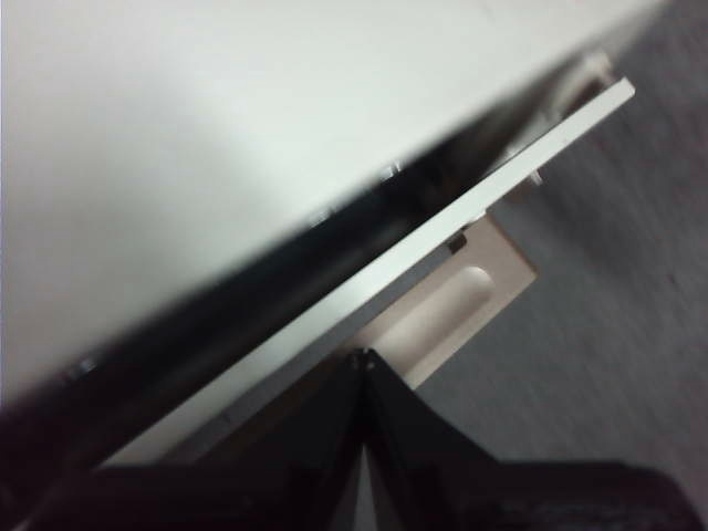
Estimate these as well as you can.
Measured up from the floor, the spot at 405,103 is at 20.2 centimeters.
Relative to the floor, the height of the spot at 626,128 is 0.0 centimeters.
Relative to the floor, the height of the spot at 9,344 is 19.8 centimeters.
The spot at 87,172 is 19.8 centimeters above the floor.
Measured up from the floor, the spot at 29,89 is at 19.8 centimeters.
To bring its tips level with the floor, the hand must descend 19.6 centimeters.
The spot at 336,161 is 20.0 centimeters above the floor.
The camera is 32.0 centimeters above the floor.
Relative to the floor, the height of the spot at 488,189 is 18.9 centimeters.
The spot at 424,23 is 20.2 centimeters above the floor.
